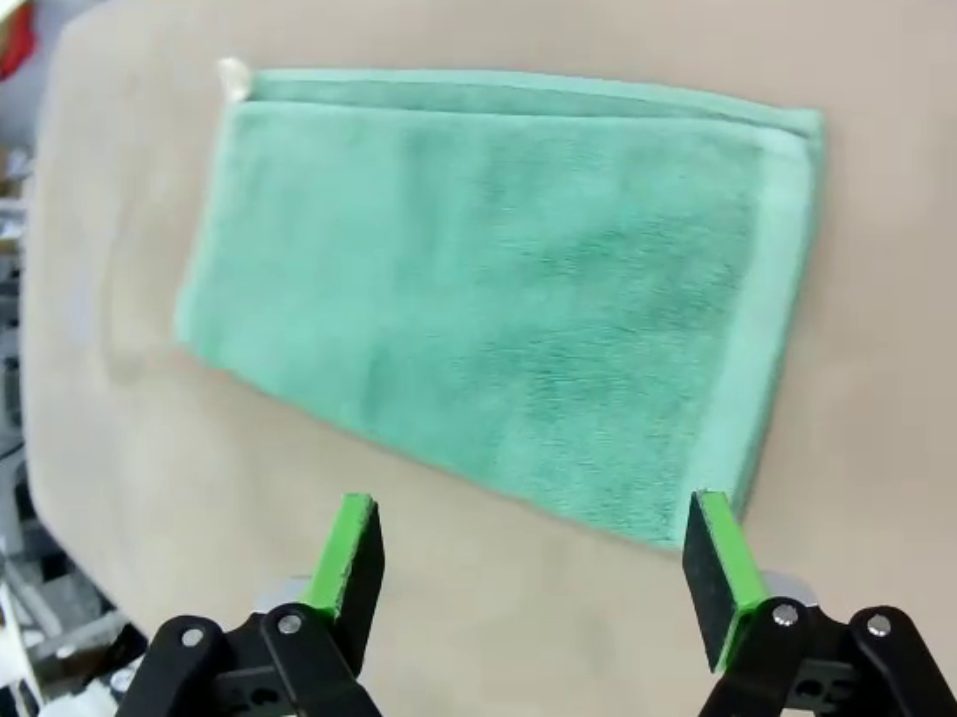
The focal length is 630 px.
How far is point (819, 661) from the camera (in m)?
0.09
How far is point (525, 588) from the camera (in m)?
0.29
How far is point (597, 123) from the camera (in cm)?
24.9
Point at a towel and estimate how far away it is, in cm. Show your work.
Pixel: (509, 280)
Opposite edges: (446, 466), (542, 75)
Size in pixels = √((542 - 446)² + (466 - 75)²) = 403 px
Physical size ≈ 18.6 cm
Depth = focal length × physical size / size in pixels = 630 × 18.6 / 403 = 29.1 cm
